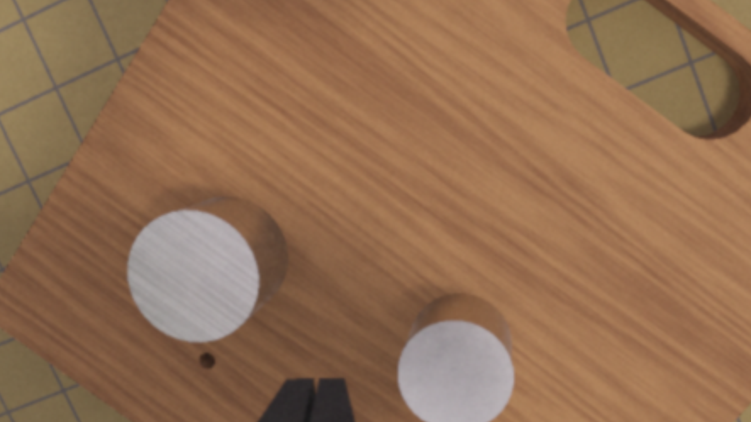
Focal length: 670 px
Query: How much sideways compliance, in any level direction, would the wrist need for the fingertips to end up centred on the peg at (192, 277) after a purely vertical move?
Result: 0.039 m
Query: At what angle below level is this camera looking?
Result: 76°
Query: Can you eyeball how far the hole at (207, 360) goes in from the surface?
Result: 0.006 m
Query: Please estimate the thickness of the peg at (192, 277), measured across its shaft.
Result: 0.030 m
